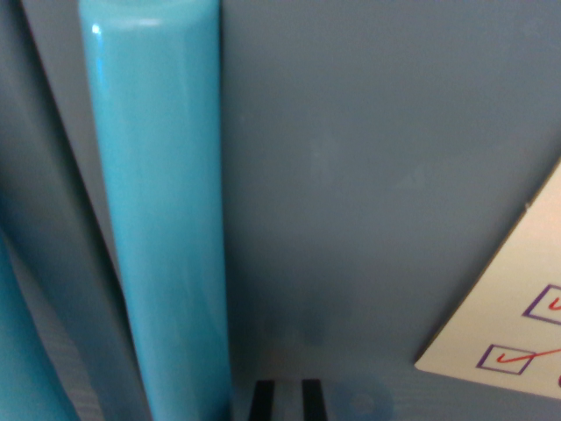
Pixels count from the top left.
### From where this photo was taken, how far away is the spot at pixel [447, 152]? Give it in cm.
10.9 cm

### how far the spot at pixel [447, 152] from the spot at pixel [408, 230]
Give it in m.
0.022 m

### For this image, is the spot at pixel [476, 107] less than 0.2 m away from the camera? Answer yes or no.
yes

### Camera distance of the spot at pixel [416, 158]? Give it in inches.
4.3 in

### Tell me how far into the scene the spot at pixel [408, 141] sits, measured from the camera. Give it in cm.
10.7 cm

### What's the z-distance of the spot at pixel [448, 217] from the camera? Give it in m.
0.120 m

